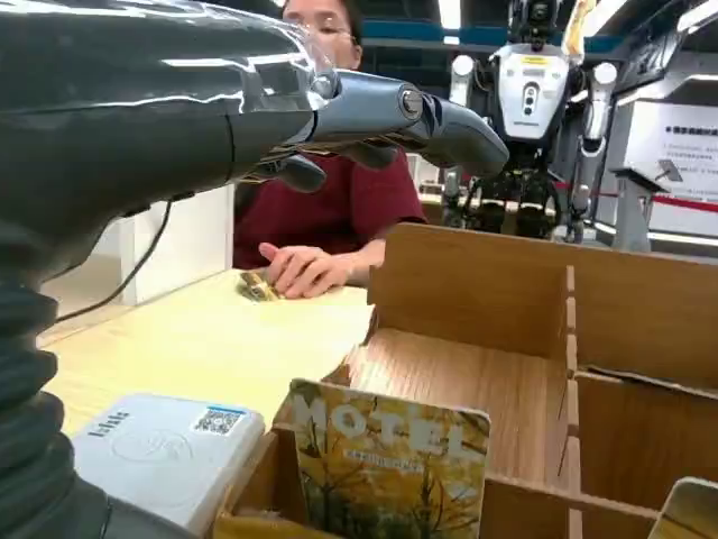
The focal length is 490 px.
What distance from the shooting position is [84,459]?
21.7 centimetres

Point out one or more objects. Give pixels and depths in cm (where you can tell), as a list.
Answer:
- blue sticker (220,419)
- card (389,465): 13.1 cm

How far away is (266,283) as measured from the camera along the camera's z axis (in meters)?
0.56

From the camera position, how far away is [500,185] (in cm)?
190.7

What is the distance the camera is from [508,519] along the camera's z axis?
143 millimetres

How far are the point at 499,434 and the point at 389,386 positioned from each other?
0.05m

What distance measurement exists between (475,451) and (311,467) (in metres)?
0.05

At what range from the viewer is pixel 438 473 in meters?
0.13

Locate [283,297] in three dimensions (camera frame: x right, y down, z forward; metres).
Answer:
(-0.086, 0.031, 0.561)

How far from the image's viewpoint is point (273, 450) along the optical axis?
0.16m

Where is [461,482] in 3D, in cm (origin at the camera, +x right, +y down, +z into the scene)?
(2.7, 5.5, 12.5)

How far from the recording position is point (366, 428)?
0.423 feet

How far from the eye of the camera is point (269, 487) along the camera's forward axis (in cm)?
16.0
